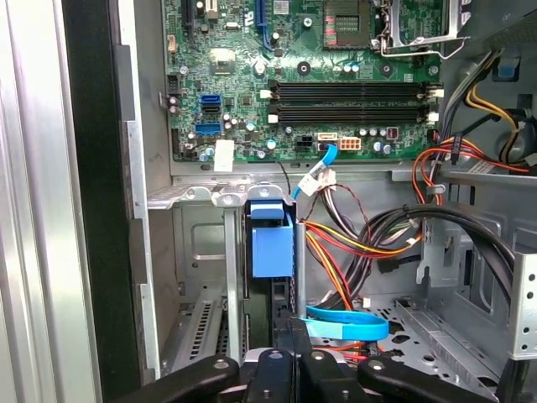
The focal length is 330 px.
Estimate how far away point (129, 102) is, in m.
0.146
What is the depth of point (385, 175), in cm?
32.2
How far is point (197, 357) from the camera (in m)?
0.226
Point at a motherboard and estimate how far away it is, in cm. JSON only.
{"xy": [286, 79], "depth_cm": 29.3}
